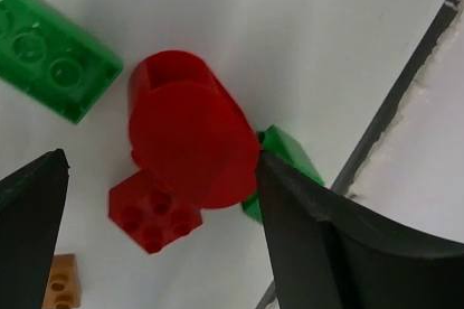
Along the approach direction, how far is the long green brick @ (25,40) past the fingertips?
4 centimetres

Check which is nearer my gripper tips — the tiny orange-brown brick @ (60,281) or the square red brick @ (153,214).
The square red brick

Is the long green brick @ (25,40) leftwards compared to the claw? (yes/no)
Yes

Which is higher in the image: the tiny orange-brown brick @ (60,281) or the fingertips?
The fingertips

